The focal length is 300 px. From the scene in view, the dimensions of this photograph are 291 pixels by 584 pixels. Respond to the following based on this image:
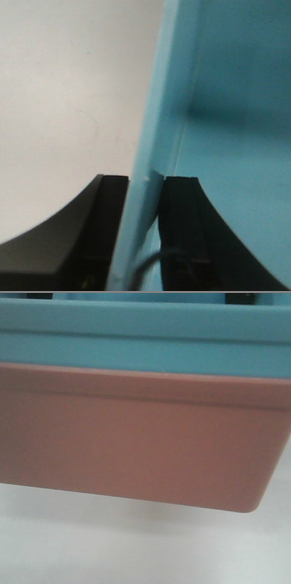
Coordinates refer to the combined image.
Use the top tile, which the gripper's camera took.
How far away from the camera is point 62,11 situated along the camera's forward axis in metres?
0.227

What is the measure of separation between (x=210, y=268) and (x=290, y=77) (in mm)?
157

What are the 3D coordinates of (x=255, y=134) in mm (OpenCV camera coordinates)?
(71, -7, 195)

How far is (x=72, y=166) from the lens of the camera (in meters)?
0.241

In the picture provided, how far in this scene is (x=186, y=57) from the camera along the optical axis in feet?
0.573

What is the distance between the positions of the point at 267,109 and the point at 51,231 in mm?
160

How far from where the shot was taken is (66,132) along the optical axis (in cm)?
23.8

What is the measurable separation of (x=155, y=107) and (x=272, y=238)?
0.385 ft

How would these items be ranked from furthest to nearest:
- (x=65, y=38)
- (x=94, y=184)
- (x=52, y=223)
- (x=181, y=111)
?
1. (x=65, y=38)
2. (x=181, y=111)
3. (x=94, y=184)
4. (x=52, y=223)

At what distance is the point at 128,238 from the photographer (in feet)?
0.268

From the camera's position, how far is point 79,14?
0.225 metres

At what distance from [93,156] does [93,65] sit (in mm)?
72

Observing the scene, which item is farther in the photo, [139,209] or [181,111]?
[181,111]

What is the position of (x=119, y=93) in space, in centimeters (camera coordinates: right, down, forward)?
(-2.0, -4.0, 22.8)

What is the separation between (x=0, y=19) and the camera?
0.759 feet

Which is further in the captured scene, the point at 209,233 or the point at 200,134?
the point at 200,134

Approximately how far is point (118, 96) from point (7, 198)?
0.125 metres

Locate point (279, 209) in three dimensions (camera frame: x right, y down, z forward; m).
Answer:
(0.088, 0.041, 0.200)

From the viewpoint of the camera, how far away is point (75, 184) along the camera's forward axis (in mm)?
243

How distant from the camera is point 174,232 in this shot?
0.082 metres

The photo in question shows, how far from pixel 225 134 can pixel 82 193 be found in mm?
125

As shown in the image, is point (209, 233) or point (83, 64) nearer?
point (209, 233)

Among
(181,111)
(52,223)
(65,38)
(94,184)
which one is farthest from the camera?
(65,38)
